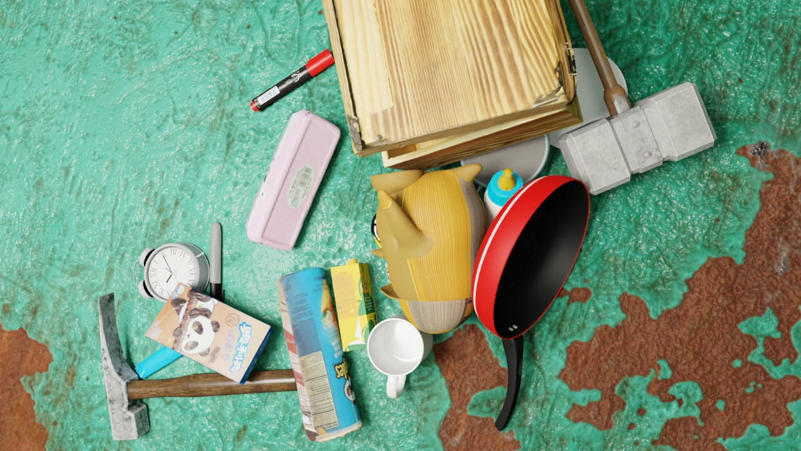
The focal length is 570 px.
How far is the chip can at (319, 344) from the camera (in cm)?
80.5
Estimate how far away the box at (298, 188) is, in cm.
84.3
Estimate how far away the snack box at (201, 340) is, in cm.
81.1
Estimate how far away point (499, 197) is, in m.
0.70
